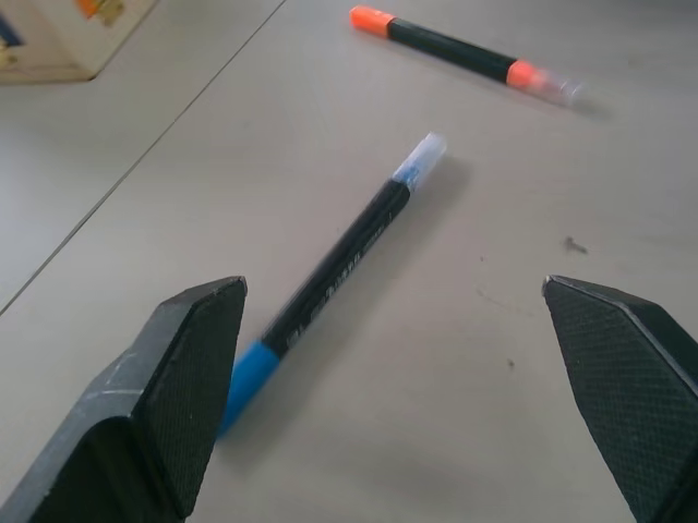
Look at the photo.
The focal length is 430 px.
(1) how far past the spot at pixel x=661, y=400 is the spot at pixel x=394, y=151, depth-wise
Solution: 120 mm
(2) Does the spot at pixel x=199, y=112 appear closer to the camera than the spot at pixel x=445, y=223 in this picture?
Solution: no
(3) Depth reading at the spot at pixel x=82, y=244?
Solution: 185 mm
